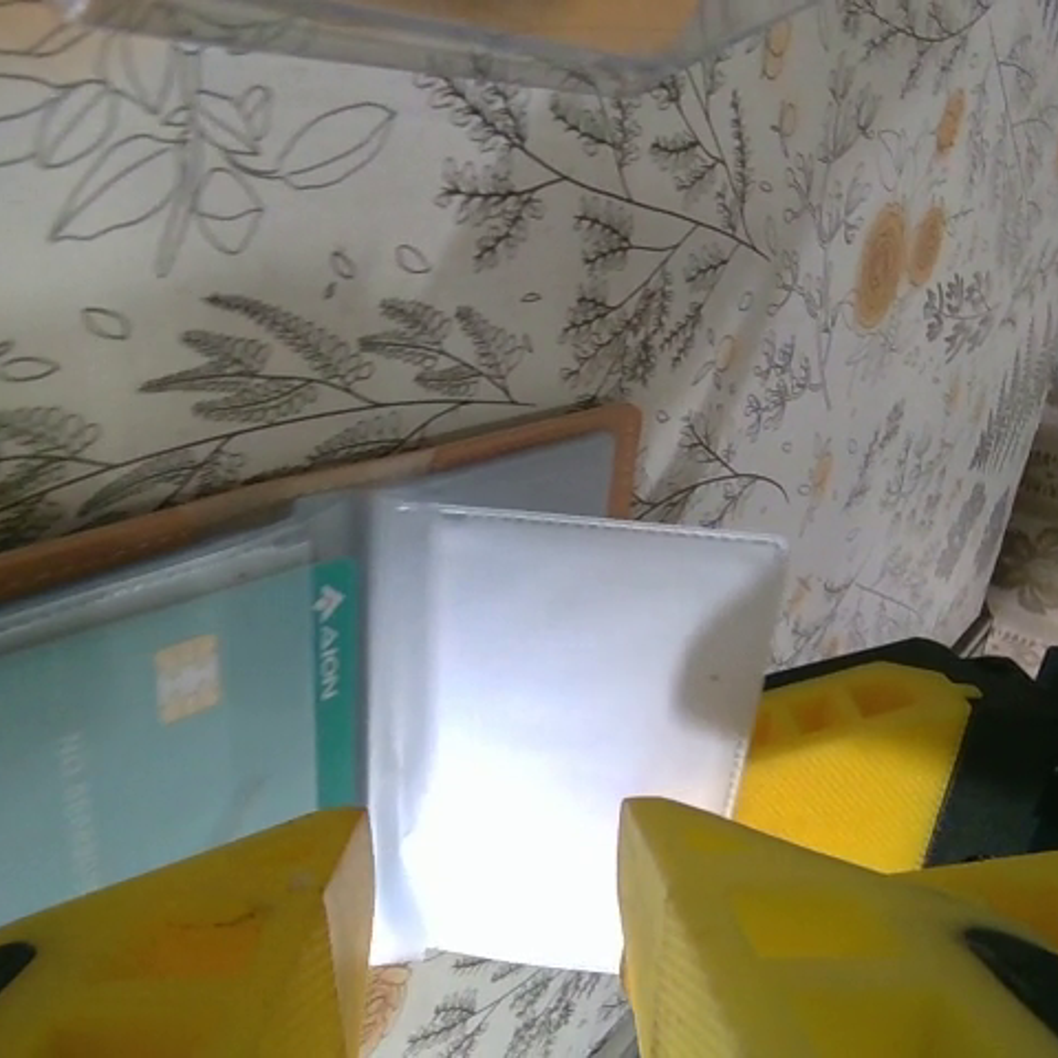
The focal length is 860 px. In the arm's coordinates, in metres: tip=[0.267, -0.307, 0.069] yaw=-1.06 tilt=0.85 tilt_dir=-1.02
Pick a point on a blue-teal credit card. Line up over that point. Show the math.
Blue-teal credit card: at (117, 748)
Going straight down, the gripper lands at: (267, 698)
Error right in the image ≈ -0.021 m
Error up in the image ≈ 0.004 m
Image right, in the arm's axes = (cos(yaw), sin(yaw)) = (cos(-1.06), sin(-1.06)) = (0.489, -0.872)
Image up, in the arm's axes = (-sin(yaw), cos(yaw)) = (0.872, 0.489)
Move = error right × image right + error up × image up = -0.021 × (0.489, -0.872) + 0.004 × (0.872, 0.489) = (-0.007, 0.020) m
Goal = tip + move = (0.267, -0.307) + (-0.007, 0.020) = (0.260, -0.287) m
Distance to move = √((-0.007)² + 0.020²) = 0.021 m
Lined up already (within 0.02 m)? 0.021 ≥ 0.02, so no
